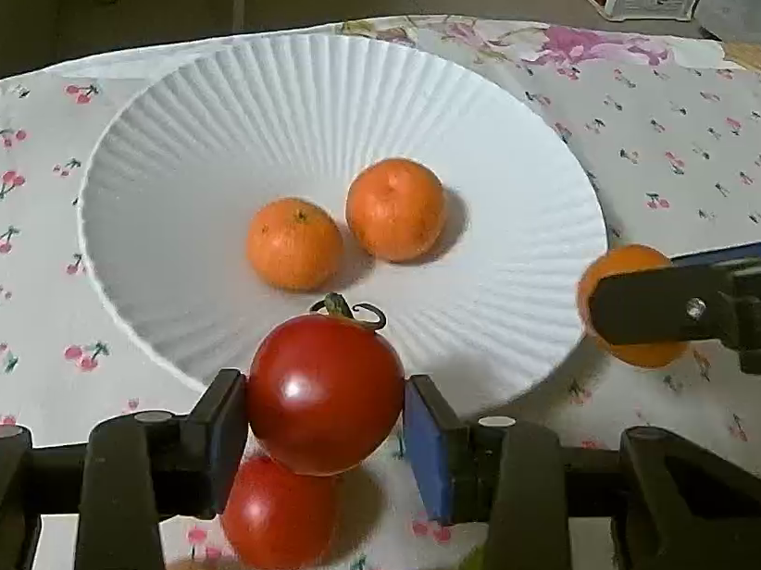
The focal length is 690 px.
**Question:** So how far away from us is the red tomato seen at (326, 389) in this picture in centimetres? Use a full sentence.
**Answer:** Along the camera's viewing axis, the red tomato seen at (326, 389) is 14.0 cm out.

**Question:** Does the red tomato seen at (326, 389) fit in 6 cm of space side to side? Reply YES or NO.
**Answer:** YES

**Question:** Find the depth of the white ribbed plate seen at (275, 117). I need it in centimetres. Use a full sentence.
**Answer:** Relative to the camera, the white ribbed plate seen at (275, 117) sits at a depth of 32.2 cm.

